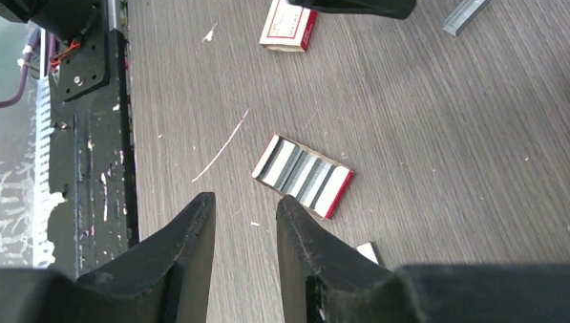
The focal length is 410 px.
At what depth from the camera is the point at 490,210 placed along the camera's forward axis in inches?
10.38

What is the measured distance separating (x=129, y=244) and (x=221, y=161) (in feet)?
0.382

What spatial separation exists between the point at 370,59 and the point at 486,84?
8.2 centimetres

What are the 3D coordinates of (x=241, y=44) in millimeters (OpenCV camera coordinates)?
(-41, -108, 375)

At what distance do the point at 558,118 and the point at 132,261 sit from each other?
27.0cm

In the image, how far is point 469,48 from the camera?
29.4 cm

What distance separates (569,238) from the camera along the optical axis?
24.5 centimetres

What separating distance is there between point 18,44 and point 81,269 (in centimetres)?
34.0

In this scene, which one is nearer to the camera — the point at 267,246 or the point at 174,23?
the point at 267,246

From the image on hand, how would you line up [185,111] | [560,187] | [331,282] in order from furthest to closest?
[185,111]
[560,187]
[331,282]

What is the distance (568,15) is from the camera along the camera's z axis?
275 millimetres

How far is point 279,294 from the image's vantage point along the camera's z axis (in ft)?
0.988

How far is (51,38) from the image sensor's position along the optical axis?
483mm

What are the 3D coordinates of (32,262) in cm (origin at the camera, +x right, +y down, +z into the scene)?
(-25.8, 10.3, 40.3)

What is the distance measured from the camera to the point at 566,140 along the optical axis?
25.8cm

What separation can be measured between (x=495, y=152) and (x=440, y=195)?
43 mm

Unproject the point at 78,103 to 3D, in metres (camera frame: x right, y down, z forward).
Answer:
(-0.229, -0.064, 0.439)

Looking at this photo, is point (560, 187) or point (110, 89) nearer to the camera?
point (560, 187)

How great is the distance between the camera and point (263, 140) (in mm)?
340

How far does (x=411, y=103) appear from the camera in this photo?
0.300 meters

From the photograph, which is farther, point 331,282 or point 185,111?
point 185,111

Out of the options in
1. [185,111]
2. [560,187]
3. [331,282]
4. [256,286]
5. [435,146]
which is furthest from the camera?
[185,111]

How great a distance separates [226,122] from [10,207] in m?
0.283
